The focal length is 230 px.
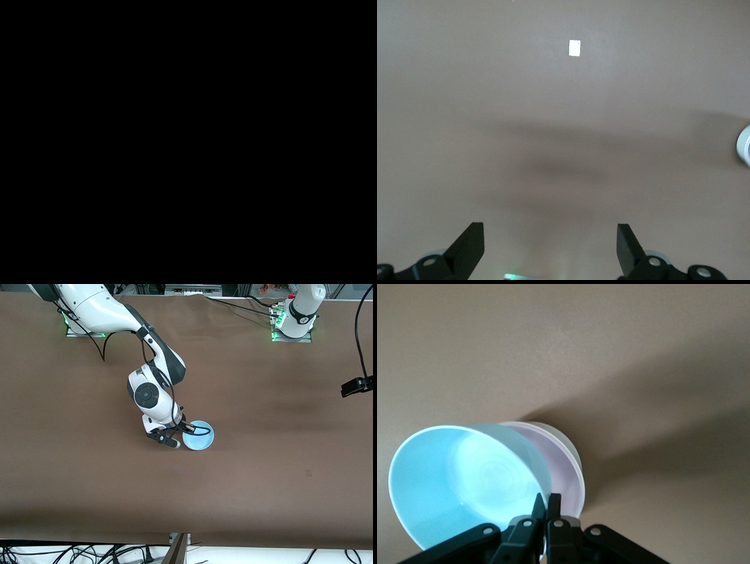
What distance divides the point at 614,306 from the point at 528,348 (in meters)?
0.088

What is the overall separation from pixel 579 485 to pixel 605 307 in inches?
6.48

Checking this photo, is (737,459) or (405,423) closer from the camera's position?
(737,459)

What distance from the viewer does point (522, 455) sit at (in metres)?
0.141

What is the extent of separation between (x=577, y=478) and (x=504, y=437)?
10.3 cm

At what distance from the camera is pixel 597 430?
22.4cm

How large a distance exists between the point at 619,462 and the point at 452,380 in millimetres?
202

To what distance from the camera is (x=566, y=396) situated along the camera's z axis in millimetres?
223

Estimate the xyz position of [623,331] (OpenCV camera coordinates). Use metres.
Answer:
(0.051, -0.082, 0.197)

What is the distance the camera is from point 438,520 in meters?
0.174

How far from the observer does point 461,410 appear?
10.15 inches

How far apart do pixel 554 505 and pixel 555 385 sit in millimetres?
122

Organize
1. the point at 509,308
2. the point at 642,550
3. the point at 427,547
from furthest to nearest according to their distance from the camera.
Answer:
the point at 509,308, the point at 427,547, the point at 642,550

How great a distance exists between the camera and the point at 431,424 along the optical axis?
0.895 ft

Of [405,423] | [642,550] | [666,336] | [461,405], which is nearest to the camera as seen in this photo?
[642,550]

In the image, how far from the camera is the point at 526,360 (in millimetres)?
225

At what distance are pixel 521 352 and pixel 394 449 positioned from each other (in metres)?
0.224

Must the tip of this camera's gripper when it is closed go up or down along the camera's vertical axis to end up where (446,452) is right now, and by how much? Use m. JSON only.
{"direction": "up", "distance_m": 0.038}

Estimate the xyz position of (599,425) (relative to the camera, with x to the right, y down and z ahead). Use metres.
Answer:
(0.034, 0.001, 0.222)

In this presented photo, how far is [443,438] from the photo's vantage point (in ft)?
0.556

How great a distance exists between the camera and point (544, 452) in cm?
22.8

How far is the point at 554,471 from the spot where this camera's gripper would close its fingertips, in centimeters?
6.8

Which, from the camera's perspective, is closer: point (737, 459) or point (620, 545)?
point (620, 545)

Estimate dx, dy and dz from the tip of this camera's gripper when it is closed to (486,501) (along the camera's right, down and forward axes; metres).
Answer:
(-0.058, 0.007, 0.032)

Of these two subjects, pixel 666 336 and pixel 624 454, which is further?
pixel 624 454

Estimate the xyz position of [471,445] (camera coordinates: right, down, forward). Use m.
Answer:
(-0.076, 0.017, 0.183)

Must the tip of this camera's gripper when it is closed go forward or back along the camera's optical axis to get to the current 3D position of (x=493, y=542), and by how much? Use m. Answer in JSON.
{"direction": "back", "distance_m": 0.058}
